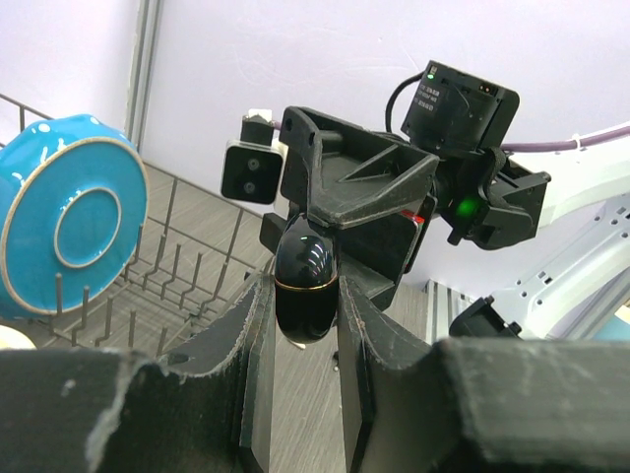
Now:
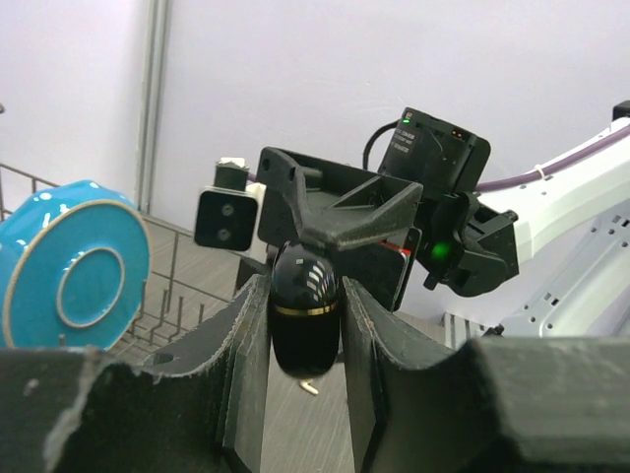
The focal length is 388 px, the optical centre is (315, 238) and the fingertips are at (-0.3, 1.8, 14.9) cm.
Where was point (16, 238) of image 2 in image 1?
[12, 171]
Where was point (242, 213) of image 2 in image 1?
[267, 168]
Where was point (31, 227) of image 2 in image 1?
[28, 160]
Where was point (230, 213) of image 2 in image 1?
[256, 168]
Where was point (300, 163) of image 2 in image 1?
[321, 126]
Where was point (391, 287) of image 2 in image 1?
[402, 252]
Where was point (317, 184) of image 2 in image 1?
[337, 148]
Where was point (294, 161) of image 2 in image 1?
[315, 124]
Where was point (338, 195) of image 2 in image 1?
[354, 163]
